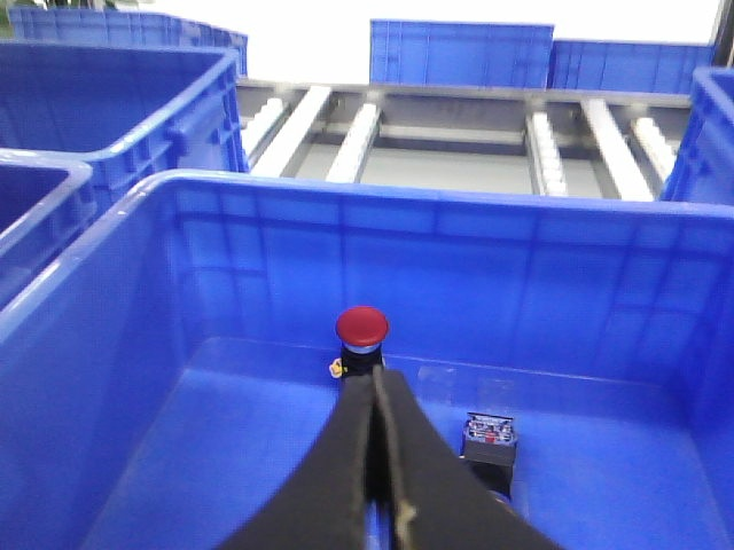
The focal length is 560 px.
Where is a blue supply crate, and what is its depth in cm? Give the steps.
Location: (414, 52)
Edges: (372, 51), (548, 57)
Size in pixels = sqrt((548 - 372)^2 + (57 - 51)^2) = 176 px
Actual size: about 35.6 cm
Distance from the camera = focal length * actual size / size in pixels = 560 * 35.6 / 176 = 113.3 cm
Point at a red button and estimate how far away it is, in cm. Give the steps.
Location: (362, 325)
Edges: (336, 326), (388, 326)
Size in pixels = 388 - 336 = 52 px
Actual size: about 3.7 cm
Distance from the camera = focal length * actual size / size in pixels = 560 * 3.7 / 52 = 39.8 cm
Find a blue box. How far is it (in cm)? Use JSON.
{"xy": [47, 197], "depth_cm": 37.6}
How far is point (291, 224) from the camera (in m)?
0.41
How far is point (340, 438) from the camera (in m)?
0.09
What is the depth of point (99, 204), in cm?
44.1
